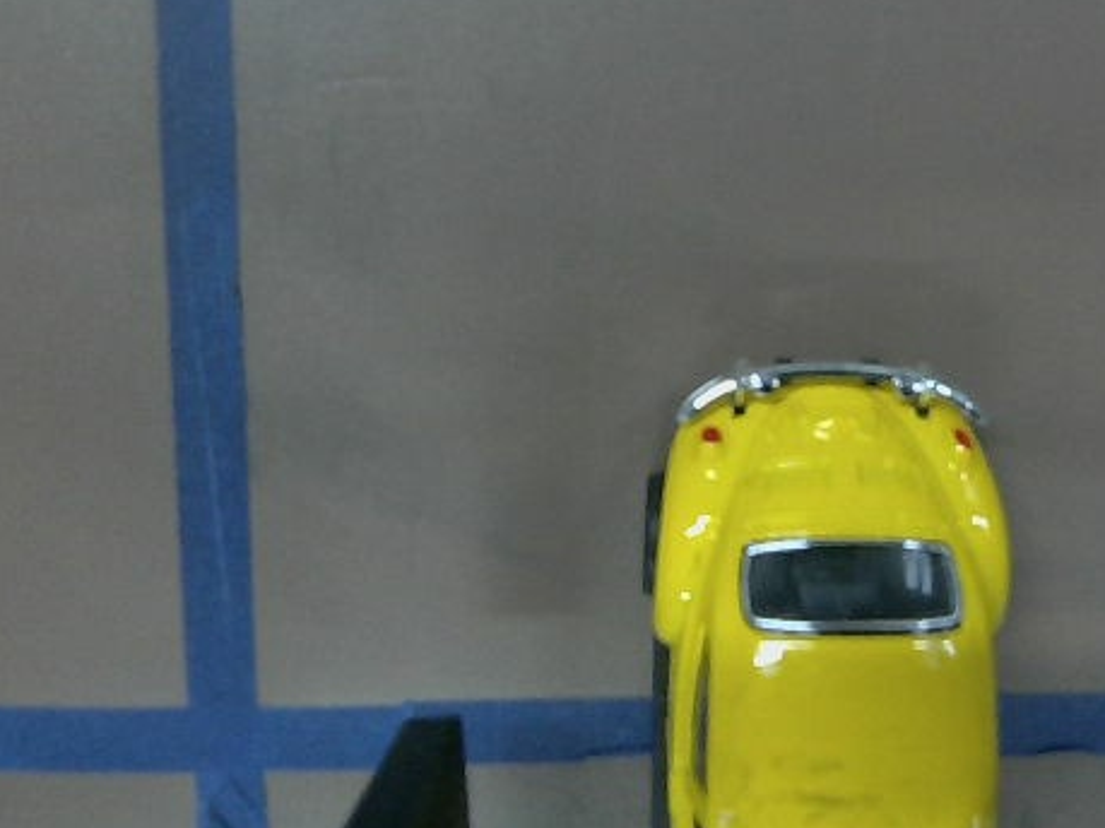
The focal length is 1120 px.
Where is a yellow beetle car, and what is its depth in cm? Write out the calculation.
Position in the image: (824, 518)
Opposite edges: (656, 635), (993, 635)
Size in the image = 993 − 656 = 337 px
Real size ≈ 4.2 cm
Distance = focal length × real size ÷ size in the image = 1120 × 4.2 ÷ 337 = 14.0 cm
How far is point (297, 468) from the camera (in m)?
0.161
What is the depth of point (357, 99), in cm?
15.5
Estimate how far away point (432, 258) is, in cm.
15.8
